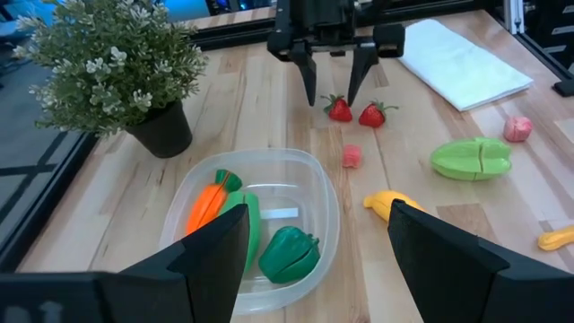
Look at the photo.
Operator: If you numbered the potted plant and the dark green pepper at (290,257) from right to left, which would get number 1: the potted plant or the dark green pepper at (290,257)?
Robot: the dark green pepper
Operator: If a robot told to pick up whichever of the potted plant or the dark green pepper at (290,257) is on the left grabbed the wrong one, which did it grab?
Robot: the dark green pepper
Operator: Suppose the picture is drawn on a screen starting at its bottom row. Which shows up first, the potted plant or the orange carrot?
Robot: the orange carrot
